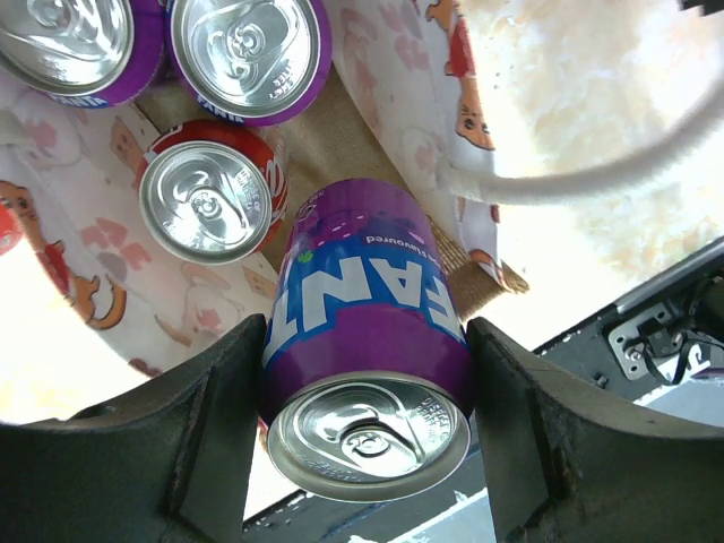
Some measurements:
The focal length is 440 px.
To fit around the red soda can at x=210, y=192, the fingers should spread 6.2 cm.
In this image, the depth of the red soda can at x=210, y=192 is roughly 18.4 cm.
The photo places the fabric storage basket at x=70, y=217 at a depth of 17.5 cm.
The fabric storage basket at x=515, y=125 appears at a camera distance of 30.2 cm.
